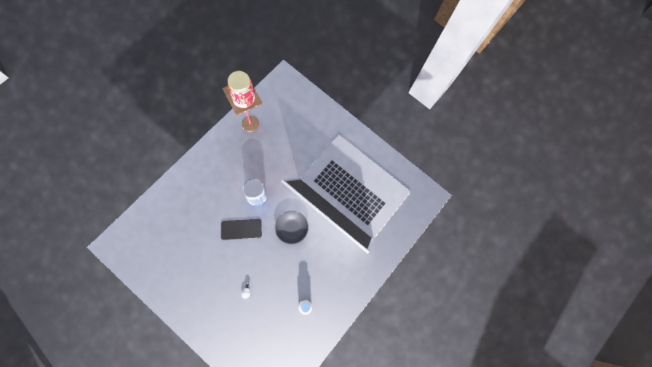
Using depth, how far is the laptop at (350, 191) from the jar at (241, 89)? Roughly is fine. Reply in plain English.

A straight line from the laptop at (350, 191) to the jar at (241, 89) would be 2 ft long.

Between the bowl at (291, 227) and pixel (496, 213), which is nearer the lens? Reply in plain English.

Of pixel (496, 213) and the bowl at (291, 227), the camera is closer to the bowl at (291, 227).

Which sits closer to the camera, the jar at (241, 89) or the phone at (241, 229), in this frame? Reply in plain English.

Of the jar at (241, 89) and the phone at (241, 229), the camera is closer to the jar.

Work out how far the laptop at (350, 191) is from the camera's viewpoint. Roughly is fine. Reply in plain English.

Judging by eye, the laptop at (350, 191) is 5 ft from the camera.

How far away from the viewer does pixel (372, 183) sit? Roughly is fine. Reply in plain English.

In camera coordinates, pixel (372, 183) has a depth of 5 ft.

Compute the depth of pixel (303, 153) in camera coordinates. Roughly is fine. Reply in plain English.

The depth of pixel (303, 153) is 5 ft.

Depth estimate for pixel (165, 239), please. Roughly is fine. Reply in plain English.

The distance from the camera to pixel (165, 239) is 5 ft.

